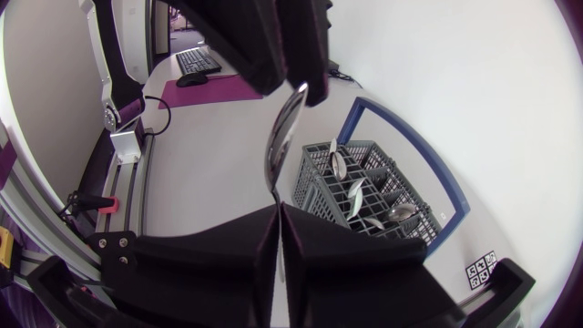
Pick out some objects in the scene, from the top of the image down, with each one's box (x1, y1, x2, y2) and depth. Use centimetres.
- black keyboard: [176, 48, 221, 75]; 88.6 cm
- black computer mouse: [177, 73, 209, 87]; 67.2 cm
- purple mat: [161, 75, 262, 108]; 69.5 cm
- gray plastic cutlery basket: [292, 141, 441, 244]; 27.5 cm

